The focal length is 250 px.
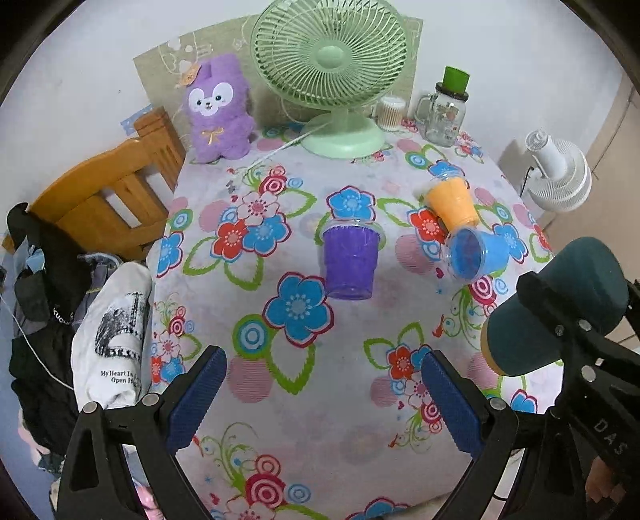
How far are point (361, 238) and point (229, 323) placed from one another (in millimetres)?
194

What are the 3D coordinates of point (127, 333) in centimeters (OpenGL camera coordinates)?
(-40.3, -11.2, -38.0)

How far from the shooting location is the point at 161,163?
442 mm

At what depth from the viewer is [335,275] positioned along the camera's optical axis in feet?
0.873

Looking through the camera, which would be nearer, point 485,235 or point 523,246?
point 485,235

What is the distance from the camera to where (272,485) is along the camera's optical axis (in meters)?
0.206

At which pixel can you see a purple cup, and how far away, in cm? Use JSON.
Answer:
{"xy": [350, 264], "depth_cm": 26.3}

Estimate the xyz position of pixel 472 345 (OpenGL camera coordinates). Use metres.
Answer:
(0.197, -0.087, -0.271)

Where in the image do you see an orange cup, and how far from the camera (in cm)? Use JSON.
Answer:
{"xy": [452, 204], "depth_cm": 31.1}

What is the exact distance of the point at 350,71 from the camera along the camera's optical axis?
0.777 feet

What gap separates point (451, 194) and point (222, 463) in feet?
1.554

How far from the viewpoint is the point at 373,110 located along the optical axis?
470mm

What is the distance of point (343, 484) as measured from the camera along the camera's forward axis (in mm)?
207

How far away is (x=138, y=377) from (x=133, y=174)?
48.0 cm

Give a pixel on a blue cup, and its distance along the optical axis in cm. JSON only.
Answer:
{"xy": [474, 256], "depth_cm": 27.5}

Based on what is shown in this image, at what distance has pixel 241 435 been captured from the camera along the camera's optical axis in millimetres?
235

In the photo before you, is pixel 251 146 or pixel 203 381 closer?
pixel 203 381

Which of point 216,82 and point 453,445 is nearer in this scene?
point 453,445

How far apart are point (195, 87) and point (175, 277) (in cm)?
36.0

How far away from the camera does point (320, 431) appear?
9.38 inches
